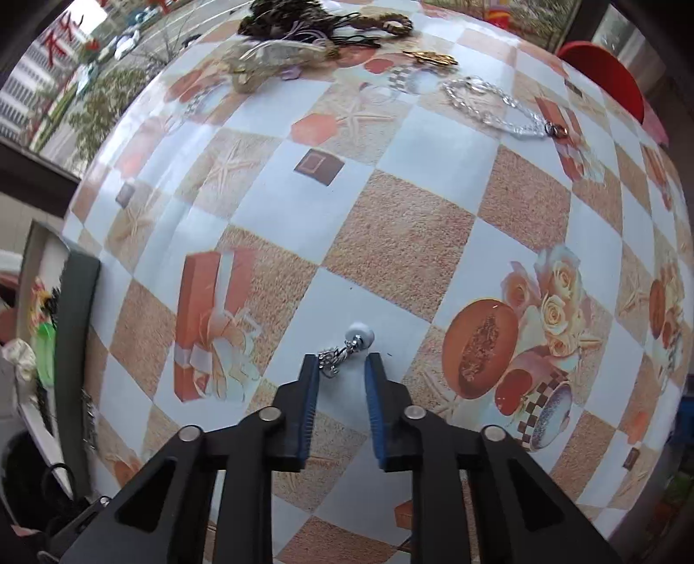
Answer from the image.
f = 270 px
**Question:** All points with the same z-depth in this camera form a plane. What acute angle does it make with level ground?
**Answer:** Roughly 11 deg

